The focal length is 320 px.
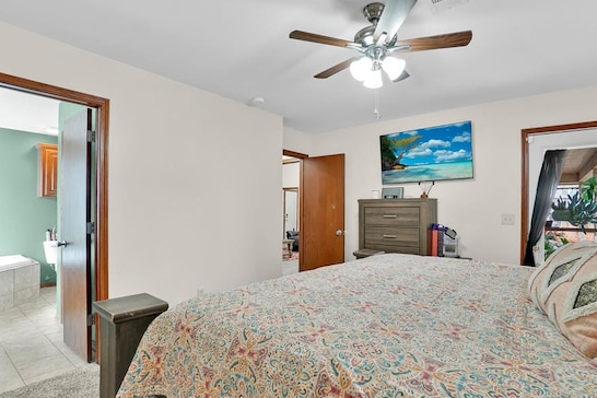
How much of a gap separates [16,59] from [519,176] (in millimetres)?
4413

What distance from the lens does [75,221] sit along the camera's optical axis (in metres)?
2.84

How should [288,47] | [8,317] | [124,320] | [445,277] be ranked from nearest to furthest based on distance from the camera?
1. [124,320]
2. [445,277]
3. [288,47]
4. [8,317]

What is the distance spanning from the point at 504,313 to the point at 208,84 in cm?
301

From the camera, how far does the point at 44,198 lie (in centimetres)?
532

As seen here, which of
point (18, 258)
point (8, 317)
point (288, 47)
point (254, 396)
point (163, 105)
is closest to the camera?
point (254, 396)

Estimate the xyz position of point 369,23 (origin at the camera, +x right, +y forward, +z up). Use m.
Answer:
(0.45, 2.06, 1.11)

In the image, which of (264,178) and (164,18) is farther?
(264,178)

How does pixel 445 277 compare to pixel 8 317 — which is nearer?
pixel 445 277

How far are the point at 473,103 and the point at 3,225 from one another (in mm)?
6660

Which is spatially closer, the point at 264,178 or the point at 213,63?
the point at 213,63

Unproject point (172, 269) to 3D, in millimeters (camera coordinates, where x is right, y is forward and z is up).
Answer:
(-1175, 3014, -663)

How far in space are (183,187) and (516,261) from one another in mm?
3520

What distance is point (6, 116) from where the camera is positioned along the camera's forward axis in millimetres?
4240

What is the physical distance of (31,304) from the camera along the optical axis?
425cm

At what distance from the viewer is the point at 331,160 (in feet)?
15.8

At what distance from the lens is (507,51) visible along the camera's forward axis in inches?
93.4

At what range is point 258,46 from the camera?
2.40 m

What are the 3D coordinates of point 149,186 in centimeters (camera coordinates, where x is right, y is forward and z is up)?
(-132, 290, 11)

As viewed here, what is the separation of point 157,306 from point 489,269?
1.96 meters

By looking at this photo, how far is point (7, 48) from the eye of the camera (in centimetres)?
221

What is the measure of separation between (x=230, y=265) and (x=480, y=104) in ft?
10.9

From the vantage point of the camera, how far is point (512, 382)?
0.68 m
